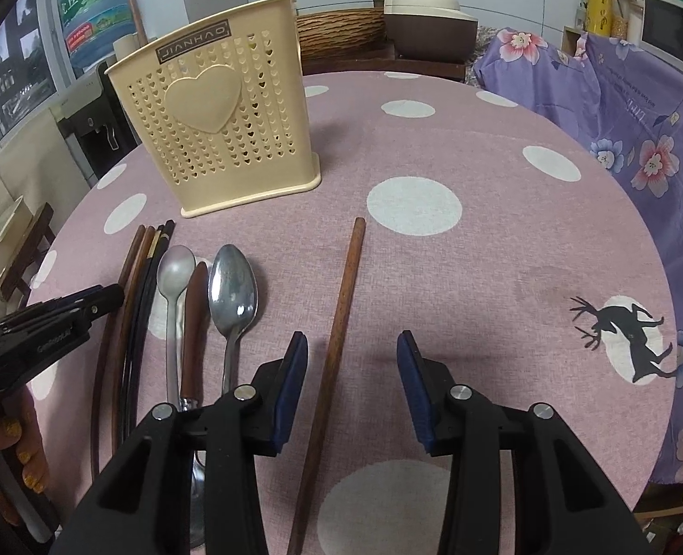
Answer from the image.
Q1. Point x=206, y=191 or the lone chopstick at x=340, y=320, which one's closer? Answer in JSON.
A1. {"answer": "lone chopstick at x=340, y=320"}

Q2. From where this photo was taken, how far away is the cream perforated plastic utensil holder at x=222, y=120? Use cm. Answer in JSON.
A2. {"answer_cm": 16.3}

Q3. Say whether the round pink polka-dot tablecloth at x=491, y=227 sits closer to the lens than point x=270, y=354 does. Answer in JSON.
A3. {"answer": false}

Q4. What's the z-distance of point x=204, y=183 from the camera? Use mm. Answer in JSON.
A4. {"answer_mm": 205}

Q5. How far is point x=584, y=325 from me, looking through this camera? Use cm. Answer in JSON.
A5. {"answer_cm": 12.4}

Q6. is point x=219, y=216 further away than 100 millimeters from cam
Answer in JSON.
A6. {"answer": true}

